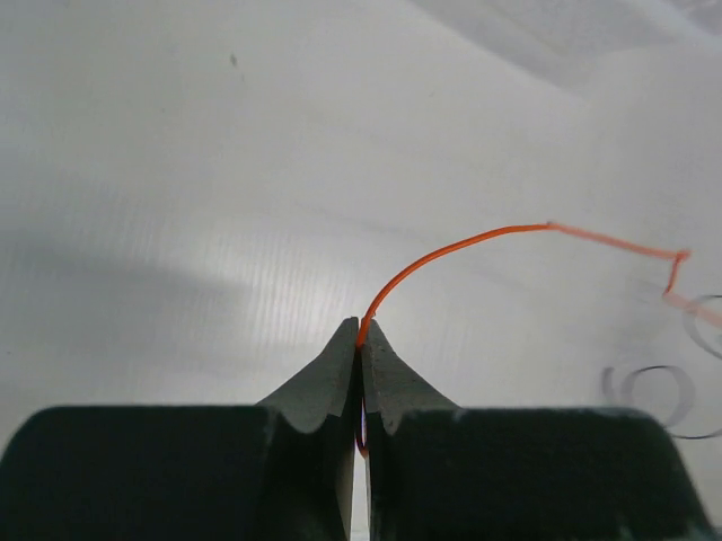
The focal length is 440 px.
camera-to-point at column 200, row 387 distance:
10 inches.
farther from lens, the point at column 563, row 158 or the point at column 272, row 89:
The point at column 563, row 158.
the point at column 377, row 245 distance from viewpoint:
12 inches.
distance between the point at column 464, row 149 and the point at column 563, row 158:
4 inches.
3D distance between the point at column 683, row 109 and the point at column 392, row 108:
13 inches.
the point at column 683, row 109 vs the point at column 392, row 108 farther:
The point at column 683, row 109.
